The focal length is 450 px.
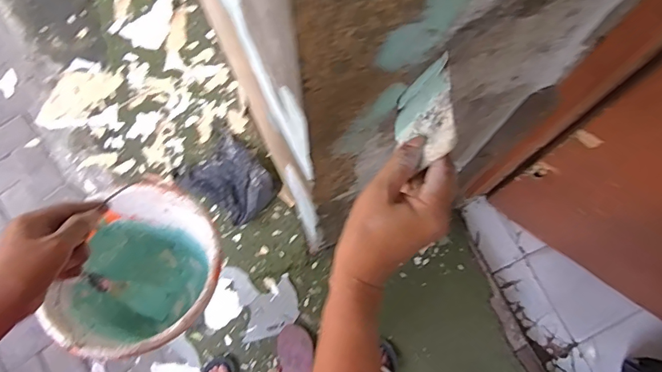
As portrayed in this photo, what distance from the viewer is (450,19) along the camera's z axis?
17.86 inches

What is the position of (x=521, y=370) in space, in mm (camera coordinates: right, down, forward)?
(539, 523, 1268)

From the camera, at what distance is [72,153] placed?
5.123 ft

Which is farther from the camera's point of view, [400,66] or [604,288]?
[604,288]

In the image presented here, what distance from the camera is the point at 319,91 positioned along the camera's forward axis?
1.532 ft

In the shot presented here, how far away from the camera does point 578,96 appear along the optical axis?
0.854 meters

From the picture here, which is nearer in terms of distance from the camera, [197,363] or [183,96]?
[197,363]

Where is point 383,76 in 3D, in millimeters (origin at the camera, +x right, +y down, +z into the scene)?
(60, -124, 506)

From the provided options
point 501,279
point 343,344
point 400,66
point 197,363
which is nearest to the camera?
point 343,344

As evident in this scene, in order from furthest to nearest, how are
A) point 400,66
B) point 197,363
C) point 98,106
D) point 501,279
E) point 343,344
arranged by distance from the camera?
point 98,106, point 501,279, point 197,363, point 400,66, point 343,344

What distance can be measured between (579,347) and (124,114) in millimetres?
1717

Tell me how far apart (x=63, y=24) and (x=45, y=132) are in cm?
43.5

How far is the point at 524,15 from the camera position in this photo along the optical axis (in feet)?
1.731

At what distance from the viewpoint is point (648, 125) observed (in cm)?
109.8

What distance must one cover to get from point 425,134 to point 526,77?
17.82 inches

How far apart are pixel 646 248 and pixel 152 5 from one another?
6.013 feet

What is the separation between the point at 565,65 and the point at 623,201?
665mm

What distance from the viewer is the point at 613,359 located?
1390 mm

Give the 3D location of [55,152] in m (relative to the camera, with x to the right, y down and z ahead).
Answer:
(-0.965, -0.117, 1.569)

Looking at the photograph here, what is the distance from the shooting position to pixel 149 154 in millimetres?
1543

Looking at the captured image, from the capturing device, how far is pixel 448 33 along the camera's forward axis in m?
0.481

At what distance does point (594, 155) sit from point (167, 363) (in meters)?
1.385
